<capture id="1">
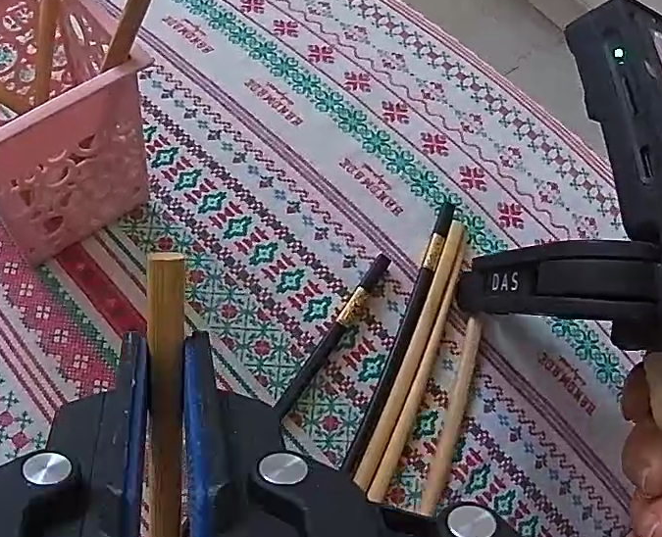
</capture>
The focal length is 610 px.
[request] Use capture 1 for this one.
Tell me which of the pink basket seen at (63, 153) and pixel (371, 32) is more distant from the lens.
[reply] Pixel (371, 32)
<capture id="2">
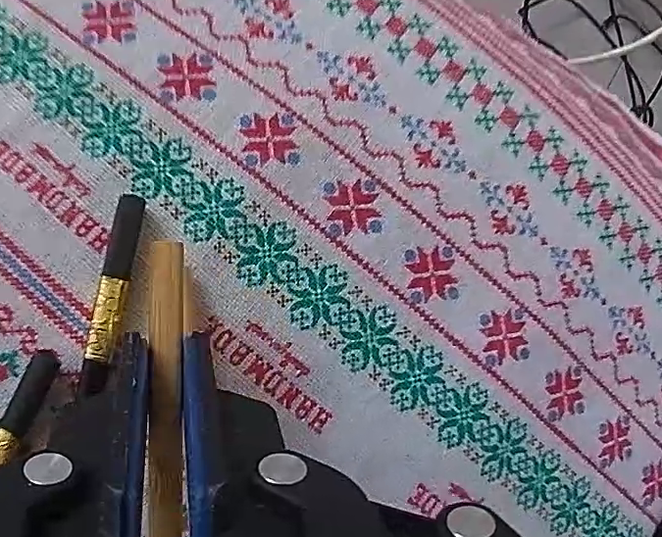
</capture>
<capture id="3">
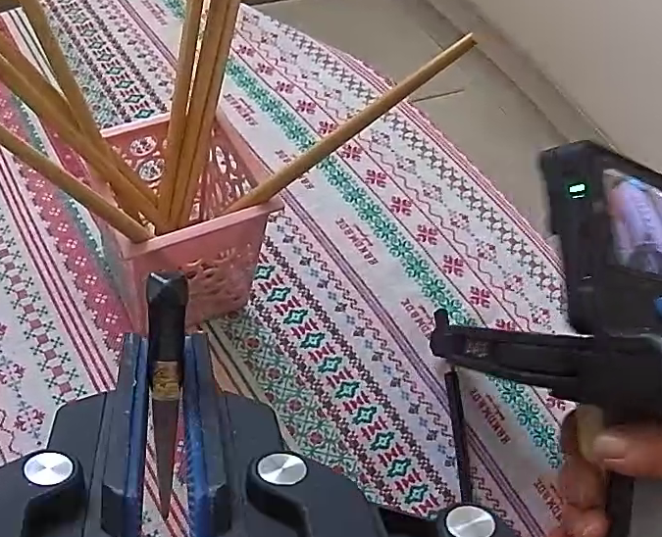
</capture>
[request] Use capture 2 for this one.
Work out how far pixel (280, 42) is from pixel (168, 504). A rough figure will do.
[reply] 13 cm
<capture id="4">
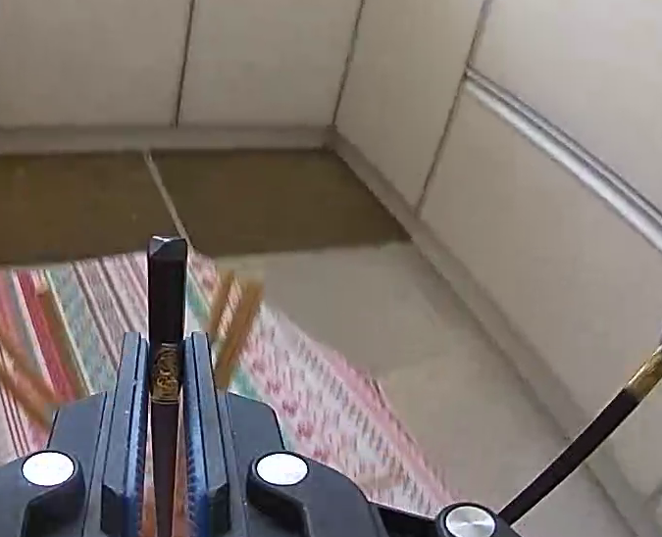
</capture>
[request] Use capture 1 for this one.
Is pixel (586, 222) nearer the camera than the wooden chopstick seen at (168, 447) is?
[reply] No
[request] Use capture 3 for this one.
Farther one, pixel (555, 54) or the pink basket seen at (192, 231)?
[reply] Pixel (555, 54)
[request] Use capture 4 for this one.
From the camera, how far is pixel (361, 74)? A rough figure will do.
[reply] 135 cm
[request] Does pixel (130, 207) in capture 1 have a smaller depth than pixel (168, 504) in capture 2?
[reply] No
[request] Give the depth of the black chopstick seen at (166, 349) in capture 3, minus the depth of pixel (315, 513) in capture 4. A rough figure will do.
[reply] 4 cm
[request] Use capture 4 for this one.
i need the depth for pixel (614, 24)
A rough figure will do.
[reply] 77 cm
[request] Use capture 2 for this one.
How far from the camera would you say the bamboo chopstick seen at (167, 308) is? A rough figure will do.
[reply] 13 cm
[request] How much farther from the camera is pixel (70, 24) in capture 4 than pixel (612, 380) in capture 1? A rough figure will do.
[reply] 73 cm
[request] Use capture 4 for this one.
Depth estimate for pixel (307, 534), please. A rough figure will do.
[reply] 7 cm
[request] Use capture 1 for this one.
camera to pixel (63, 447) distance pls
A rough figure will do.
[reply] 8 cm
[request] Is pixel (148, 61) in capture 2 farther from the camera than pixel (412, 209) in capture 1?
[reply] No
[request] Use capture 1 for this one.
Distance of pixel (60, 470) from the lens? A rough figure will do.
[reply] 8 cm
